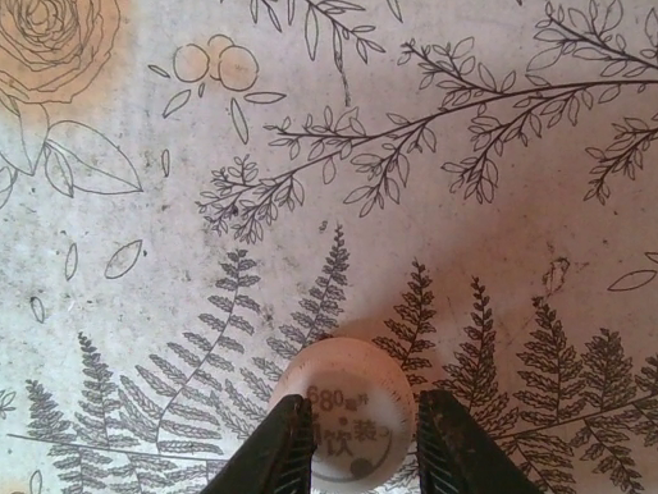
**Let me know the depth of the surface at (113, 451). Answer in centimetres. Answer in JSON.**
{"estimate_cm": 12.3}

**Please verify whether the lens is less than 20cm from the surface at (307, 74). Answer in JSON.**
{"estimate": true}

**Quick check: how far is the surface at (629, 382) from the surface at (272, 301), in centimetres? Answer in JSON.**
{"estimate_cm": 7.6}

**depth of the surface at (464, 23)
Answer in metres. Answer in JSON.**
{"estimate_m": 0.096}

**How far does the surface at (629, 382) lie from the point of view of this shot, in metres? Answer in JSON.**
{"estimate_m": 0.097}

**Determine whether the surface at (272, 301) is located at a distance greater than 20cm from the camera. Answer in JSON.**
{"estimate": false}

